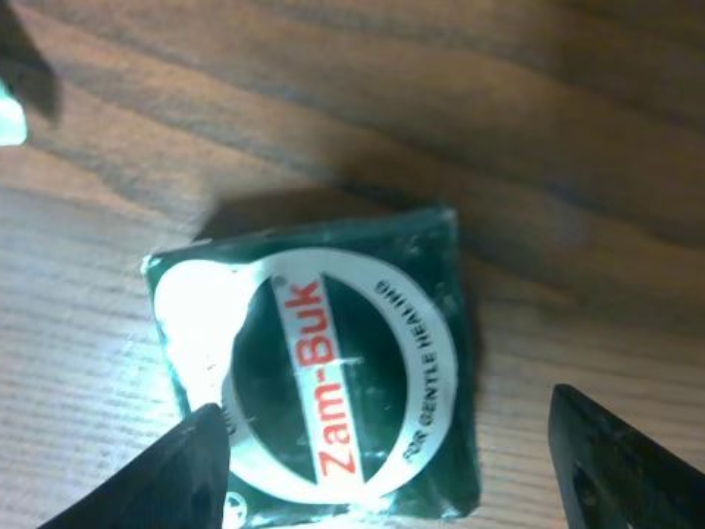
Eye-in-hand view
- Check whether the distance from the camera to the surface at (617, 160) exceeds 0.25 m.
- no
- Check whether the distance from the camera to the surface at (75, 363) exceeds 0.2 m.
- no
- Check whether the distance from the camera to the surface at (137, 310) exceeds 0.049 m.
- yes
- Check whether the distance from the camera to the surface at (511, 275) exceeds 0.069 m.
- yes
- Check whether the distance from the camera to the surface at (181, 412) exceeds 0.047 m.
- yes
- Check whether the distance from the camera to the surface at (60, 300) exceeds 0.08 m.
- yes
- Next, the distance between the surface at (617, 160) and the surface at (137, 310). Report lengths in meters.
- 0.122 m
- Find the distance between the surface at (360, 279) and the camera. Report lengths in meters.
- 0.093 m
